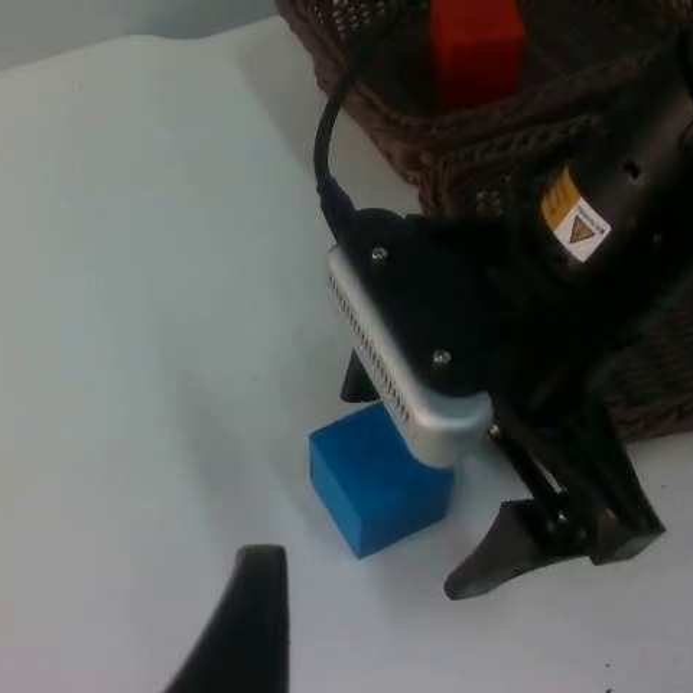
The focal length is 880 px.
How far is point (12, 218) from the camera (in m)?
0.58
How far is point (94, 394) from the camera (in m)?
0.49
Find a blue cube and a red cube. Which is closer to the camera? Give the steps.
Blue cube: at (377, 482), depth ≈ 39.7 cm
Red cube: at (475, 38), depth ≈ 53.8 cm
Depths: 39.7 < 53.8
Closer: blue cube
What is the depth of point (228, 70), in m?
0.65
